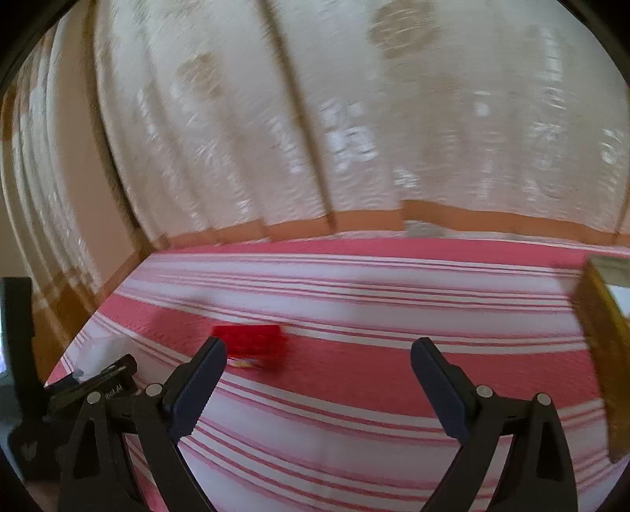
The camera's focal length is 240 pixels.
- How do the surface at <296, 230> and the surface at <364, 116> compare, which is closer to the camera?
a. the surface at <296, 230>
b. the surface at <364, 116>
- b
- Find the distance between the surface at <382, 375> and the surface at <364, 116>.
a. 115 mm
b. 236 mm
c. 56 mm
- b
- how far away is the surface at <357, 452> from the surface at <296, 230>
a. 273 mm
b. 564 mm
- a
